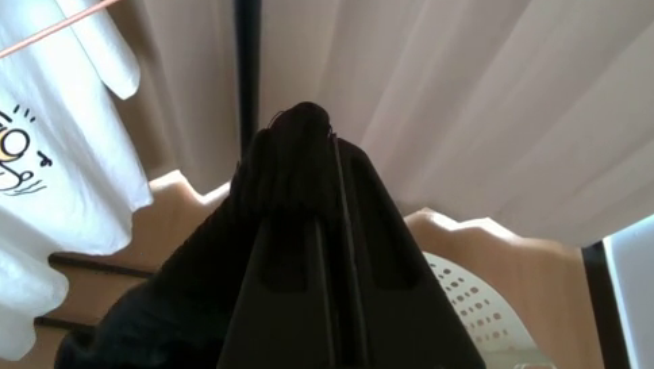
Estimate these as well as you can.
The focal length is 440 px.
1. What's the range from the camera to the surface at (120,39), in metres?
0.515 m
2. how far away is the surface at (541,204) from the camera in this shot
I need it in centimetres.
125.3 cm
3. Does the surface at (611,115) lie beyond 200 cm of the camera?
no
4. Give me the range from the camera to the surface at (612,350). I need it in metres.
1.278 m
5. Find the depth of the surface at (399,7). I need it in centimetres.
72.6 cm
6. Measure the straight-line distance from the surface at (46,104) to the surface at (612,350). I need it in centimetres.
147.1 cm
